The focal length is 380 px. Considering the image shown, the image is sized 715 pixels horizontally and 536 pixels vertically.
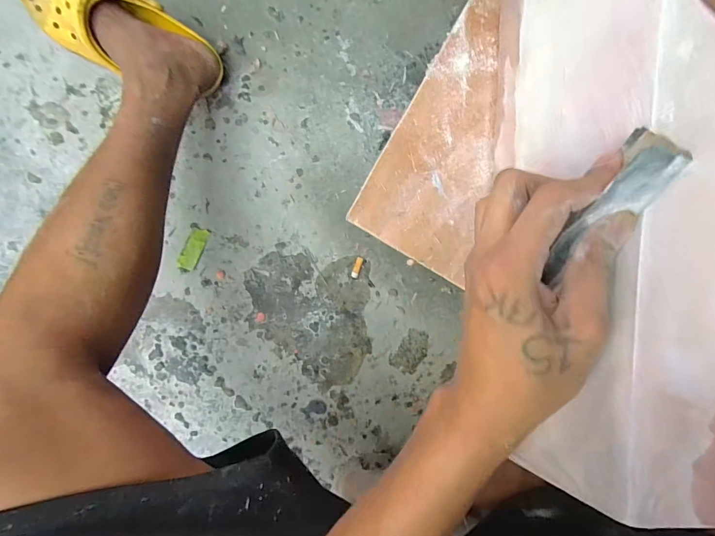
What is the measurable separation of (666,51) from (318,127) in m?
0.449

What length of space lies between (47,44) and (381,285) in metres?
0.591

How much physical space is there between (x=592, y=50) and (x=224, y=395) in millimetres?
573

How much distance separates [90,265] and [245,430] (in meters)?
0.342

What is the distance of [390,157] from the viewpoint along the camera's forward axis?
32.4 cm

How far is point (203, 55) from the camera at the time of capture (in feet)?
1.636

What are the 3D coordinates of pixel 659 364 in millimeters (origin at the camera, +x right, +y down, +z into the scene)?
(161, 52, 202)

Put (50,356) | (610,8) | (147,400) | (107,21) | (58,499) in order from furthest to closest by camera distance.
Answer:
(147,400) → (107,21) → (50,356) → (58,499) → (610,8)

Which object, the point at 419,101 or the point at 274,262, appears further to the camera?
the point at 274,262

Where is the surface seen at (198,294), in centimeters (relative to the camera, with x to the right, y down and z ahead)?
(-23.4, 4.0, 55.9)

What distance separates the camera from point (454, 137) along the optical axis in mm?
330

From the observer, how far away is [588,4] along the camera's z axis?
0.240m

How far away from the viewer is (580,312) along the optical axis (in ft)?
0.612

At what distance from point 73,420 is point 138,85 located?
0.371 meters

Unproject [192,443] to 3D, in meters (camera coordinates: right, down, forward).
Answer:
(-0.241, 0.257, 0.554)

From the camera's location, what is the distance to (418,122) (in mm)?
326

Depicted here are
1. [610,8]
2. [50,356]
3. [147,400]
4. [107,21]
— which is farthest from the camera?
[147,400]

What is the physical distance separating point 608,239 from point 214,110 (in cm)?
54.5

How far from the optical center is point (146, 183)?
402 mm

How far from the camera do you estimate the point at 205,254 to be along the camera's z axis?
0.562 m

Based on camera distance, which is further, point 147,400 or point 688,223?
point 147,400

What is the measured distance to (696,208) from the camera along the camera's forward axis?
204mm

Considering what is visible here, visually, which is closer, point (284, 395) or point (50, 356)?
point (50, 356)
